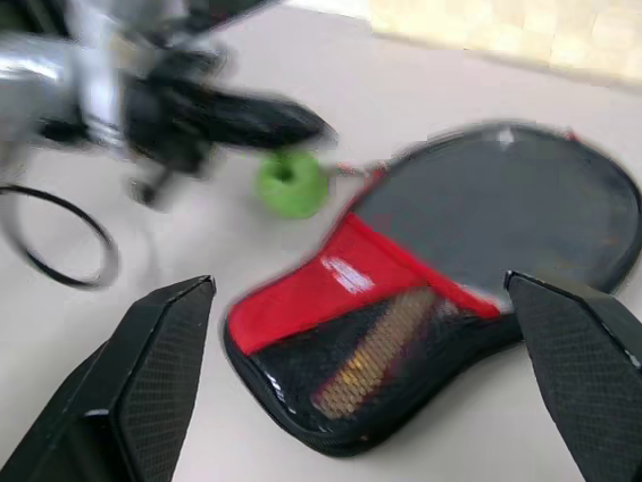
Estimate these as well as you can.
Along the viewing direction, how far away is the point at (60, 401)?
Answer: 6.0 cm.
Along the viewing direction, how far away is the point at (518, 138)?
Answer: 32.7 cm.
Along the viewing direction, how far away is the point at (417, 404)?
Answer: 21.4 cm.
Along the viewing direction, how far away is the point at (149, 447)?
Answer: 6.6 cm.
